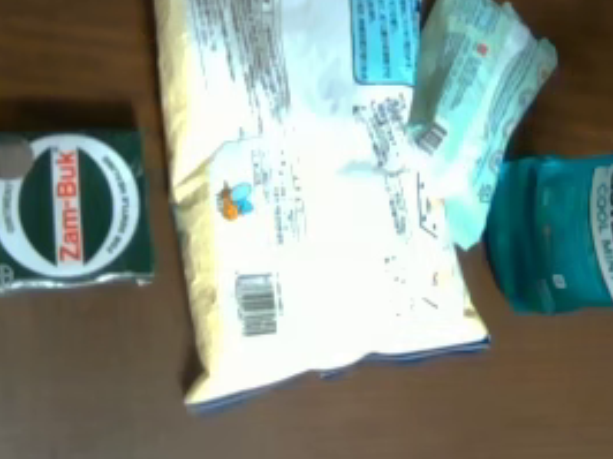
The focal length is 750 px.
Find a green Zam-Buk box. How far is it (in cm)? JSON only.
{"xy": [67, 176], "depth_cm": 29.4}
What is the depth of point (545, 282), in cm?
34.2
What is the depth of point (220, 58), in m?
0.301
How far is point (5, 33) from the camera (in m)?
0.319
